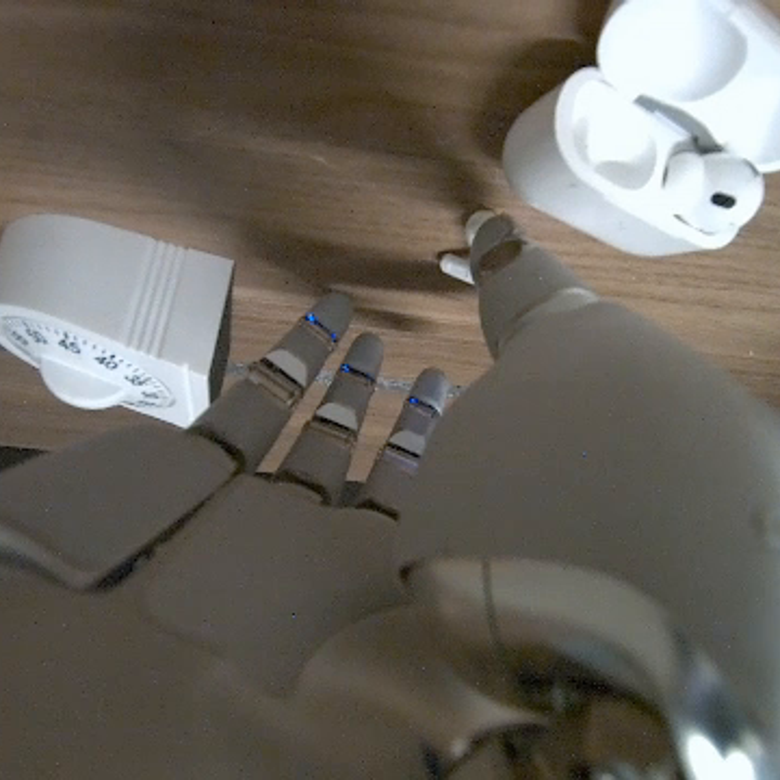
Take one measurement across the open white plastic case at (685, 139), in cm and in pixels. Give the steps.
Real size ≈ 4.7 cm
Edges: (597, 64), (760, 204)
Size in the image = √((760 - 597)² + (204 - 64)²) = 215 px
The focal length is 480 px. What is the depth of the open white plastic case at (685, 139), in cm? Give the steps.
Distance = focal length × real size / size in the image = 480 × 4.7 / 215 = 10.5 cm
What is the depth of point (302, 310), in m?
0.214
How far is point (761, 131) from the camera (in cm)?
10.5
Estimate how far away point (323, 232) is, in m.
0.167
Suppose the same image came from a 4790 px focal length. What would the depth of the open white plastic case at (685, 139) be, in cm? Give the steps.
Distance = focal length × real size / size in the image = 4790 × 4.7 / 215 = 104.7 cm
